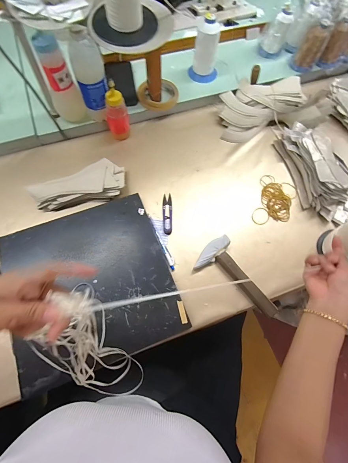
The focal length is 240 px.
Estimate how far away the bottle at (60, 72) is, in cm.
52.4
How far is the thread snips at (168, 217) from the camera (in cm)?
55.8
